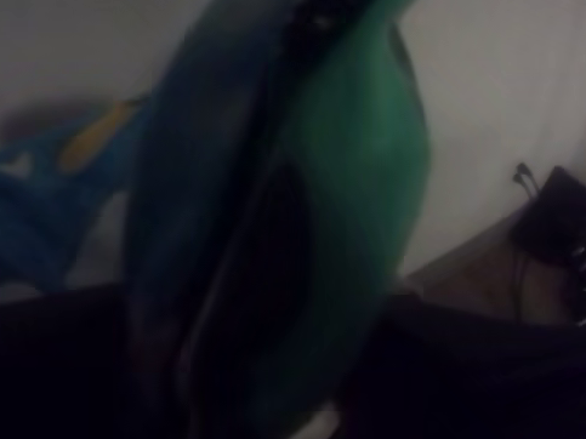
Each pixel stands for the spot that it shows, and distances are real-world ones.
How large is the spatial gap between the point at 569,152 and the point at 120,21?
4.563ft

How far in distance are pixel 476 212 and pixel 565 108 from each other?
0.408m

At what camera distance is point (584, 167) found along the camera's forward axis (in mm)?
1362

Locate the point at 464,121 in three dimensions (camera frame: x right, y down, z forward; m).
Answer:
(0.344, -0.184, 0.762)

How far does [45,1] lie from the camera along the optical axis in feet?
1.018

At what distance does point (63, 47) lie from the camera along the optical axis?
0.353 meters

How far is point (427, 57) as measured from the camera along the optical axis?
1.965 ft

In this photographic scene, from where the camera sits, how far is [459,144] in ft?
2.649

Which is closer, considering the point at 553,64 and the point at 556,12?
the point at 556,12

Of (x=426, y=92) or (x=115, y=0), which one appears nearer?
(x=115, y=0)

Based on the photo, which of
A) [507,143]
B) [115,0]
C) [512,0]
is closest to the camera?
[115,0]

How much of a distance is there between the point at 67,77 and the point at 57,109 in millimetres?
42

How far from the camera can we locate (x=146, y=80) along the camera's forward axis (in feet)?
1.401

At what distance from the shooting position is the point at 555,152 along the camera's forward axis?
111.2cm

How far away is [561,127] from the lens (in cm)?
102.4

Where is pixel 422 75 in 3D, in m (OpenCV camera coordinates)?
(0.215, -0.225, 0.622)

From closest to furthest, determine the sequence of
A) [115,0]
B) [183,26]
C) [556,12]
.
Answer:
[115,0], [183,26], [556,12]

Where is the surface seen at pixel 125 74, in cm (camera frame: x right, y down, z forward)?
(-18.0, -15.8, 40.9)

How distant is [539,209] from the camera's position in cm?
124.0

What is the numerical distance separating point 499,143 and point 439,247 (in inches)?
13.57

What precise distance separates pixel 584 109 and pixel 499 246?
53.1 centimetres

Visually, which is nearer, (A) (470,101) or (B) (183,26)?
(B) (183,26)

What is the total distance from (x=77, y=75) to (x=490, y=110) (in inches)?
30.05
